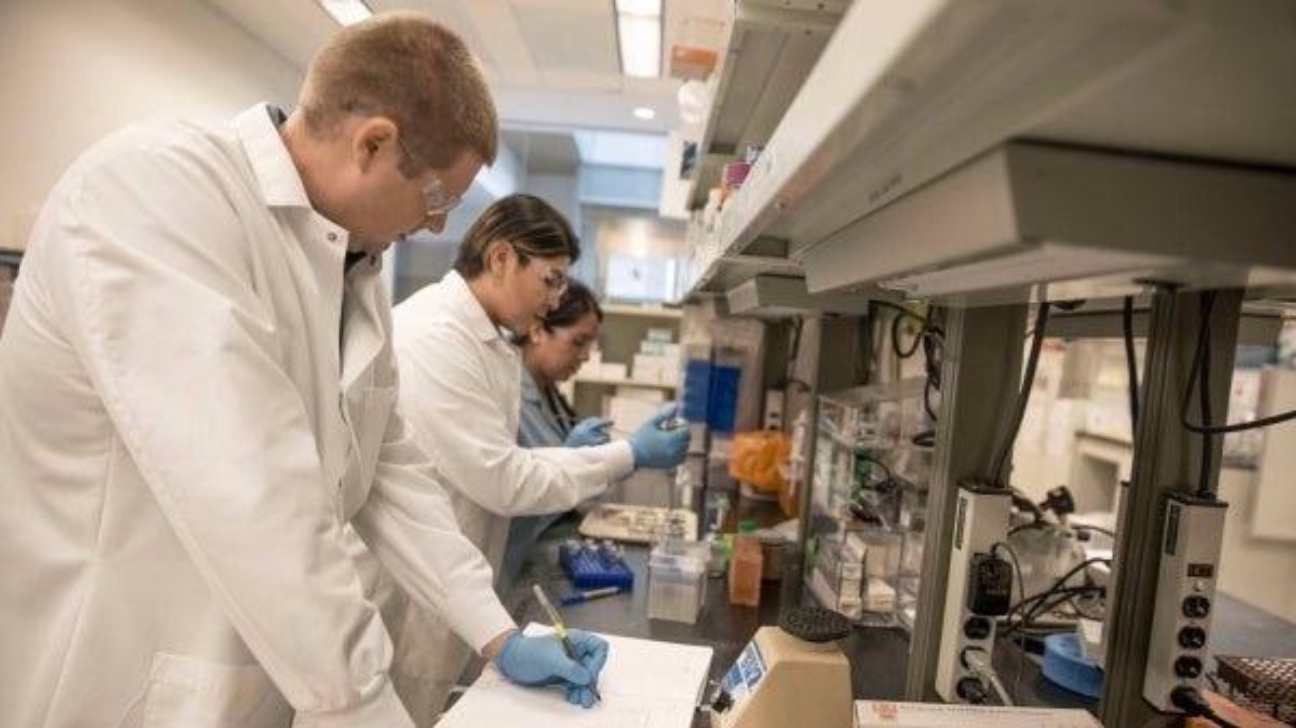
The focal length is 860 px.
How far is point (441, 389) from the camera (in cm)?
137.9
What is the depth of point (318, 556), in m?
0.78
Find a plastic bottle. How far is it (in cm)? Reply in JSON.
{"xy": [746, 567], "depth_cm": 138.9}
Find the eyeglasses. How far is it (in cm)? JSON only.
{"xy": [433, 186], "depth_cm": 92.2}
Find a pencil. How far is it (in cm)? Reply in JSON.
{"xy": [562, 631], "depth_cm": 99.9}
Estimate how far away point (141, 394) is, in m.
0.73
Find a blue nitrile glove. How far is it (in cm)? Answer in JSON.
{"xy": [554, 662], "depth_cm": 96.9}
